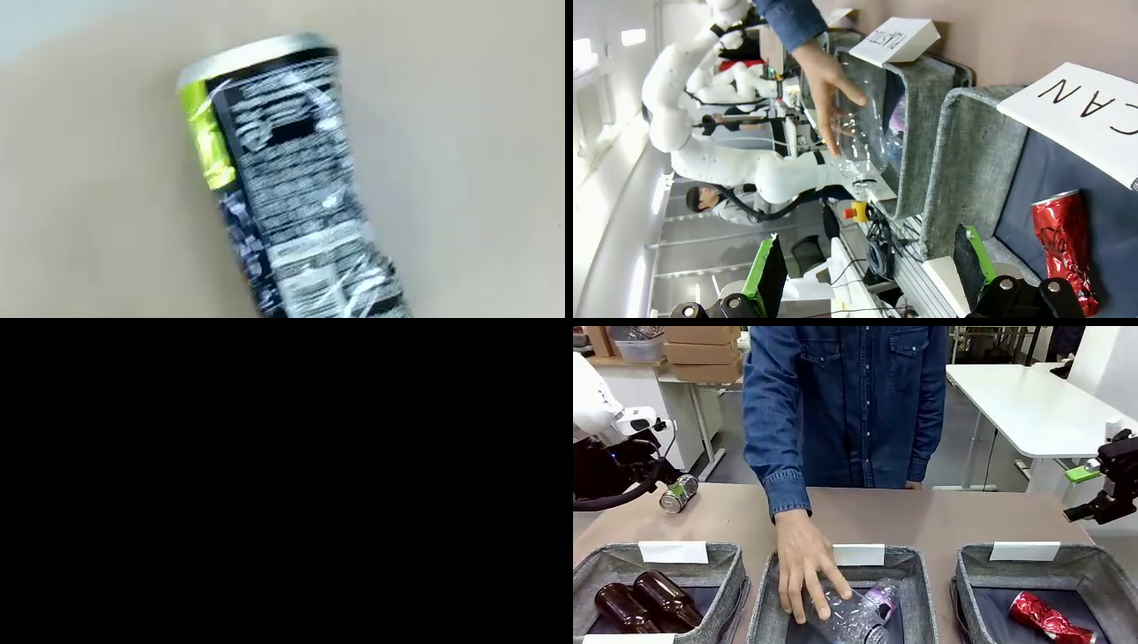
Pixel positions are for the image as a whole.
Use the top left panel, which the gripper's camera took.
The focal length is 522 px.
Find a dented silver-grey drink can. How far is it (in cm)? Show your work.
Position in the image: (301, 227)
Opposite edges: (232, 247), (362, 210)
Span in the image = √((362 - 232)² + (247 - 210)²) = 135 px
True span ≈ 3.9 cm
Distance from the camera = focal length · true span / span in the image = 522 · 3.9 / 135 = 15.1 cm
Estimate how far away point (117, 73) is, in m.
0.172
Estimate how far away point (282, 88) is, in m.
0.133
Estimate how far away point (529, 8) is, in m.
0.185
